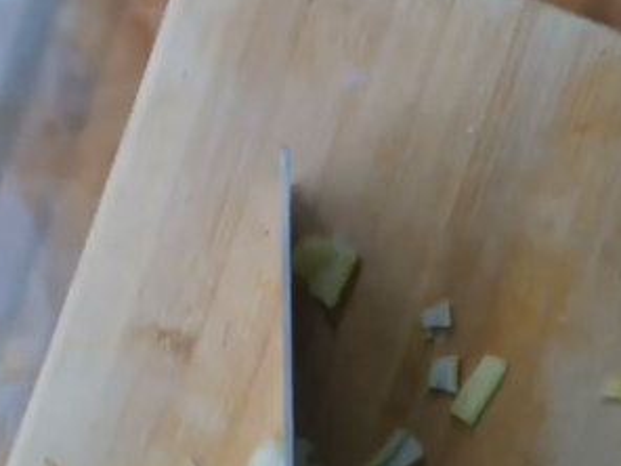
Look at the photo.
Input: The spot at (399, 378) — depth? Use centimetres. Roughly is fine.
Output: roughly 28 centimetres
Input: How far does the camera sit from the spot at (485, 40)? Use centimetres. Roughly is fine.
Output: roughly 28 centimetres
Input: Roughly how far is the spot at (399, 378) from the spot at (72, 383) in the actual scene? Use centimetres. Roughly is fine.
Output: roughly 9 centimetres
